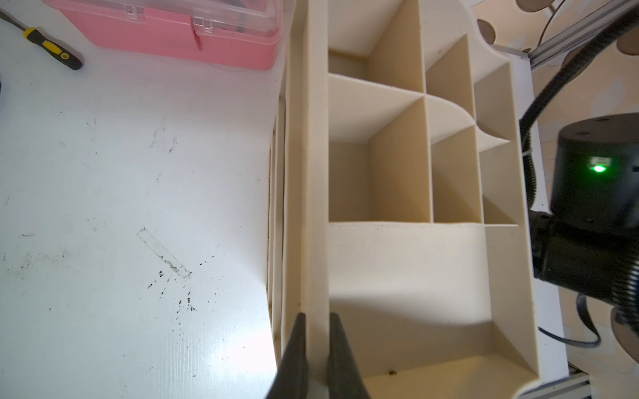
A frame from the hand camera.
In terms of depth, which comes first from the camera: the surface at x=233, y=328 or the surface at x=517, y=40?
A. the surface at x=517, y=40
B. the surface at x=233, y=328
B.
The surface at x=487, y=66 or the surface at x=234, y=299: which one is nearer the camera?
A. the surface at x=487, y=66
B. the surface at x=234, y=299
A.
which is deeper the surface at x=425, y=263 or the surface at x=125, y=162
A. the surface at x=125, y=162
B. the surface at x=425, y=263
A.
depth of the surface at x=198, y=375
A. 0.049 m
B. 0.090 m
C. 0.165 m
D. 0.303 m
D.
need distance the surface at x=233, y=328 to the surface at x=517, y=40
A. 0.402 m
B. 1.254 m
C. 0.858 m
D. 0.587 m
C.
